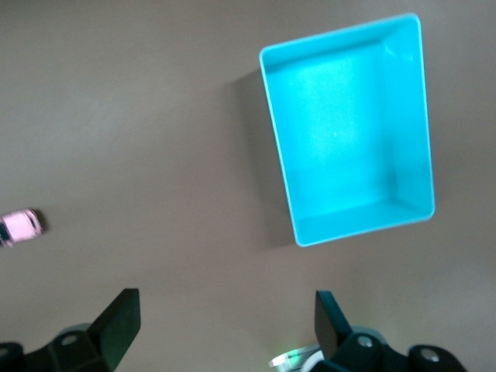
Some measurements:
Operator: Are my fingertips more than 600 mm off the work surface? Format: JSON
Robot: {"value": false}
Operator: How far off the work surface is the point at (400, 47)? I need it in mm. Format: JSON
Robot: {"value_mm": 52}
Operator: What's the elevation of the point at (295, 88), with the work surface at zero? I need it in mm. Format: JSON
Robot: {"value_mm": 0}
